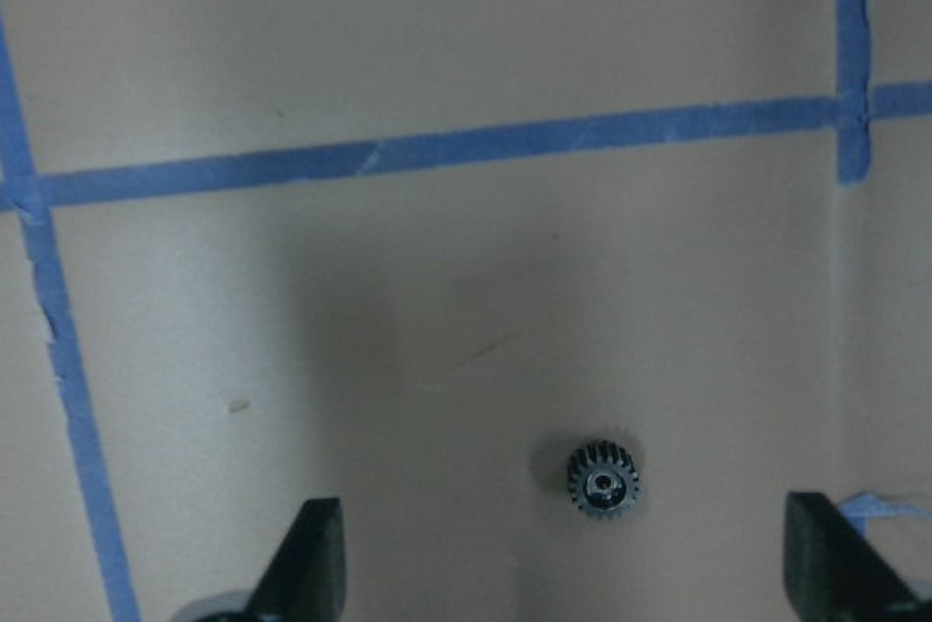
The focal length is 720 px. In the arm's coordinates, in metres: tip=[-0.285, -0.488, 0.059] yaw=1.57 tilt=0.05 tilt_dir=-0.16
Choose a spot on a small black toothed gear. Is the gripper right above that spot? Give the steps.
Small black toothed gear: pixel (603, 480)
Going straight down, the gripper lands at: (545, 400)
Offset right in the image ~ 0.018 m
Offset up in the image ~ -0.026 m
Image right, in the arm's axes = (cos(yaw), sin(yaw)) = (cos(1.57), sin(1.57)) = (0.001, 1.000)
Image up, in the arm's axes = (-sin(yaw), cos(yaw)) = (-1.000, 0.001)
Move = offset right * image right + offset up * image up = 0.018 * (0.001, 1.000) + (-0.026) * (-1.000, 0.001) = (0.026, 0.018) m
Target = tip + move = (-0.285, -0.488) + (0.026, 0.018) = (-0.259, -0.470) m
Length of the move = sqrt(0.026**2 + 0.018**2) = 0.032 m
Lined up (within 0.02 m)? 0.032 >= 0.02, so no
